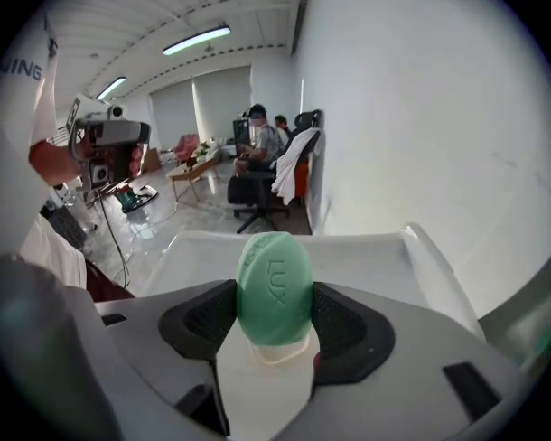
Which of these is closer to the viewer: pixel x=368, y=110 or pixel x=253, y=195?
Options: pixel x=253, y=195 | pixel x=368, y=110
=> pixel x=368, y=110
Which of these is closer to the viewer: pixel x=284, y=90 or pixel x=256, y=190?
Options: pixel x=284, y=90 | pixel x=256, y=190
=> pixel x=256, y=190
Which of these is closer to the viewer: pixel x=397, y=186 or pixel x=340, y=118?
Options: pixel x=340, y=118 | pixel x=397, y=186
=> pixel x=397, y=186
